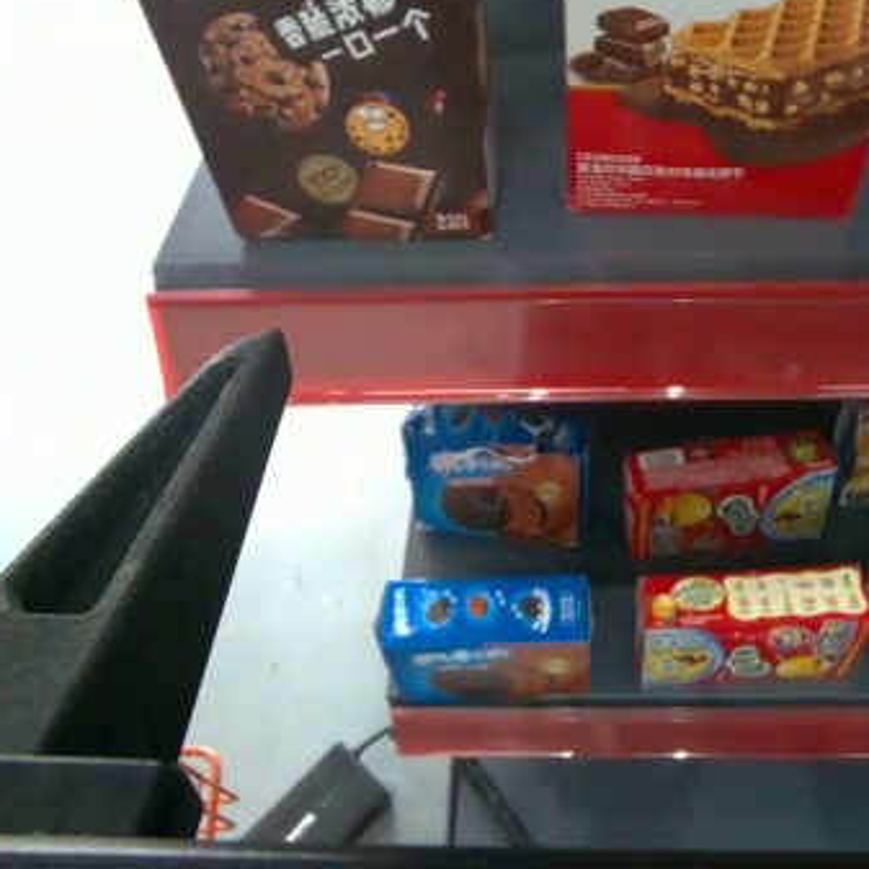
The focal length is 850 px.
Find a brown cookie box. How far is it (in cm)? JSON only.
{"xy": [318, 34], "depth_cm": 22.6}
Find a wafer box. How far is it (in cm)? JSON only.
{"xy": [736, 34], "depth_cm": 23.3}
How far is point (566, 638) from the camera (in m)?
0.51
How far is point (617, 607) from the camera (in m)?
0.60
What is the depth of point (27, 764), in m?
0.07
